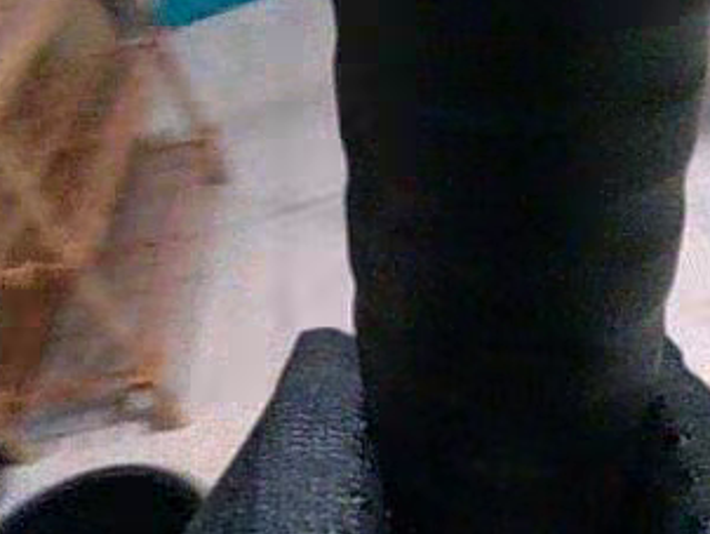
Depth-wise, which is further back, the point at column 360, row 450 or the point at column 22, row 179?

the point at column 22, row 179

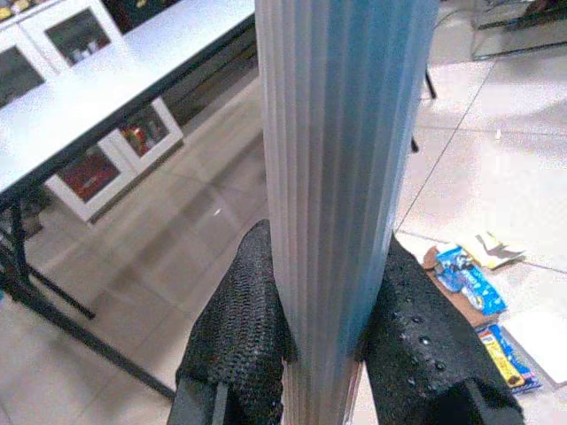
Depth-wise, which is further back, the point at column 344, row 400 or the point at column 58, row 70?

the point at column 58, row 70

